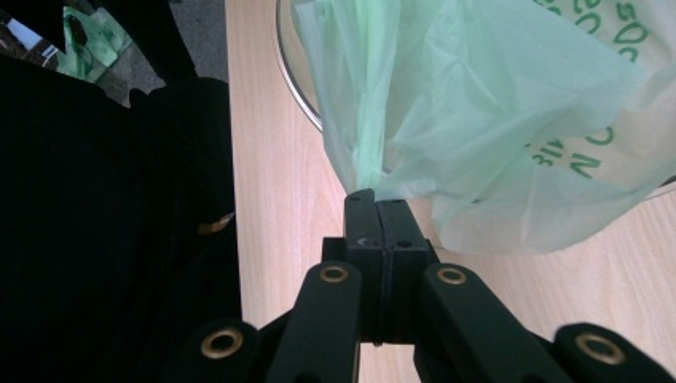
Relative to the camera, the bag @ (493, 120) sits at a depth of 12.9 centimeters.
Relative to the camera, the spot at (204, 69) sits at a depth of 113.1 centimeters.
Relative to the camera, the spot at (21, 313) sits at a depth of 27.7 centimeters.
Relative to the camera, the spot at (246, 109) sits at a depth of 30.1 centimeters.
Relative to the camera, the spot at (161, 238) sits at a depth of 36.5 centimeters.
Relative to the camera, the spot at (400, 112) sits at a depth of 14.3 centimeters.
